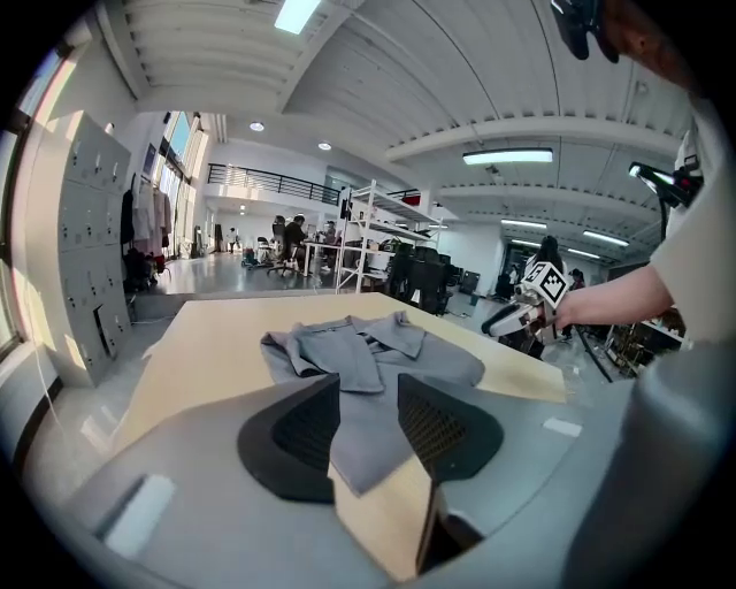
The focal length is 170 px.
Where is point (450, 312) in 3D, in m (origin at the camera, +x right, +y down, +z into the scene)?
(1.844, 0.451, 3.522)

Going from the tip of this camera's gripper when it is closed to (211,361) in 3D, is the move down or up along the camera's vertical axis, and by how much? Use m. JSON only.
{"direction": "down", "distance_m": 0.094}

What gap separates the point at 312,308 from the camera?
2.221 feet

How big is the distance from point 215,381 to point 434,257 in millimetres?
2014

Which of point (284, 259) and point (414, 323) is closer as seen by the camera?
point (414, 323)

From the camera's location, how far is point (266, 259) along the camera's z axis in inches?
179.06

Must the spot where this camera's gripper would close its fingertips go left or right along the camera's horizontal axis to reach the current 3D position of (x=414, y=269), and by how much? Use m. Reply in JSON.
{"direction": "right", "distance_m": 0.595}

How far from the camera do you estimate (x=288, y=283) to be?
297.0cm

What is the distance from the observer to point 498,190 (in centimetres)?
278.7

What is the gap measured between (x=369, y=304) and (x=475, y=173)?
3.643m

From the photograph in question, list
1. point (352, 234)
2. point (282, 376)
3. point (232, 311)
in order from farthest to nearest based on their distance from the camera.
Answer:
point (352, 234), point (232, 311), point (282, 376)

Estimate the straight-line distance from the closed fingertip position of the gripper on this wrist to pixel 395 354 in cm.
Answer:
28.2

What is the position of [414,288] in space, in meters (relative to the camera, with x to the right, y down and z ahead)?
(0.616, -0.042, 2.110)

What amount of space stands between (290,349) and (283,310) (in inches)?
13.76

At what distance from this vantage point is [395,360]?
356 mm

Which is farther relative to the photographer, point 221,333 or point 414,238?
point 414,238

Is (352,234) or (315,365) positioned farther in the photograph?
(352,234)

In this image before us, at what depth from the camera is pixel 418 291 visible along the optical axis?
207.0 cm

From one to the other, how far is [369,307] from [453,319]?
9.638 feet

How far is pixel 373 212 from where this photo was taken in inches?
92.05

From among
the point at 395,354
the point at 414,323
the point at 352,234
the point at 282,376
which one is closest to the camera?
the point at 282,376

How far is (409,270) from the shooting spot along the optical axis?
2.149 m

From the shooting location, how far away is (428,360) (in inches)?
15.13

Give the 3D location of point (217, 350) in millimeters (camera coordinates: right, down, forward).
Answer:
(-338, 136, 317)

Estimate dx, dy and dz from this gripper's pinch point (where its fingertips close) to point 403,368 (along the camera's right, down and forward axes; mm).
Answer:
(67, 99, 211)

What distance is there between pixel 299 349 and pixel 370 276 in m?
2.117

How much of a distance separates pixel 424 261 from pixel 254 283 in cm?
267.7
